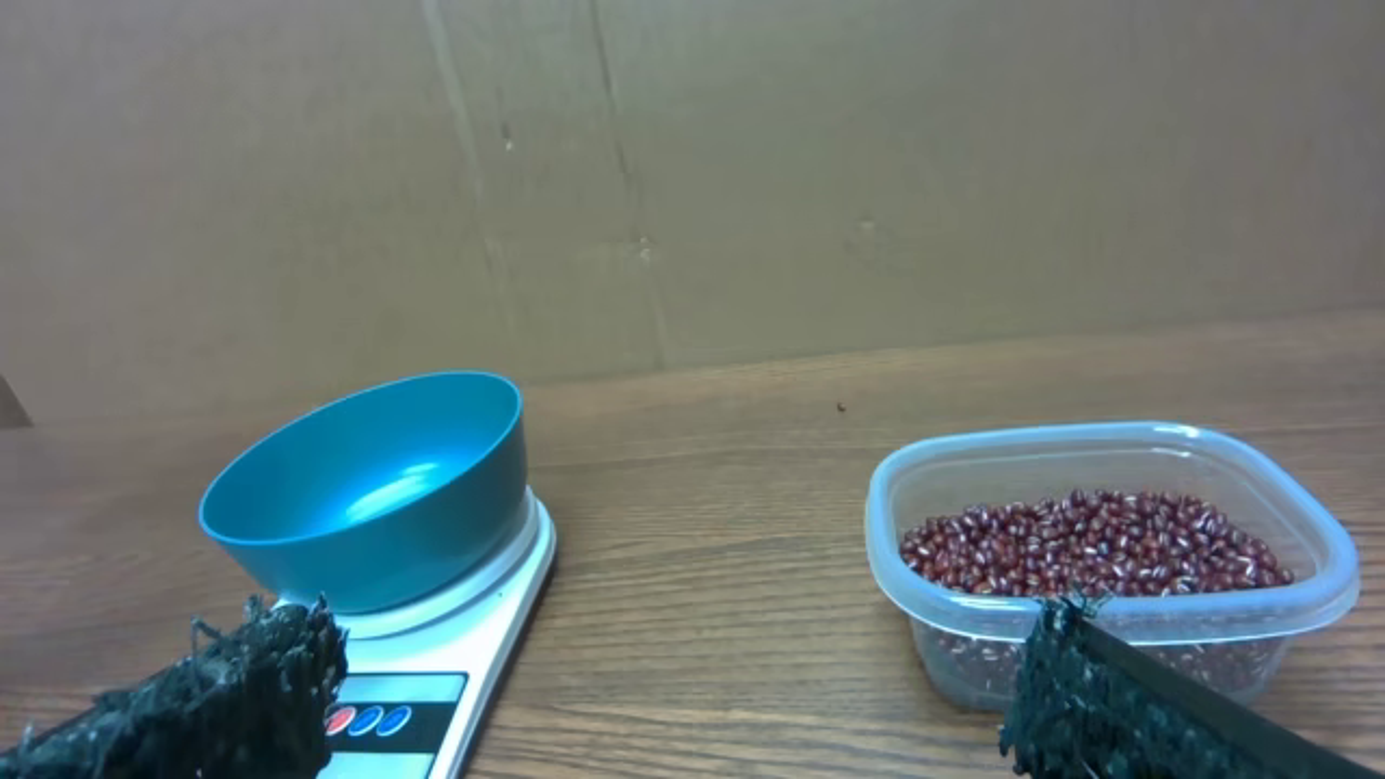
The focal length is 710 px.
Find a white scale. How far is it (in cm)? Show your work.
Location: (429, 648)
Edge pixels: (376, 613), (505, 669)
Size in the image = sqrt((505 - 376)**2 + (669 - 613)**2) = 141 px
Physical size ~ 7.1 cm
Distance = focal length * physical size / size in the image = 710 * 7.1 / 141 = 35.8 cm
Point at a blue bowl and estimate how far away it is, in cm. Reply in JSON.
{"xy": [353, 479], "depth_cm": 43.9}
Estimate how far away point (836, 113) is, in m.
0.535
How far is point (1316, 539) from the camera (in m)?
0.245
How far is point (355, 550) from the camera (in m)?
0.310
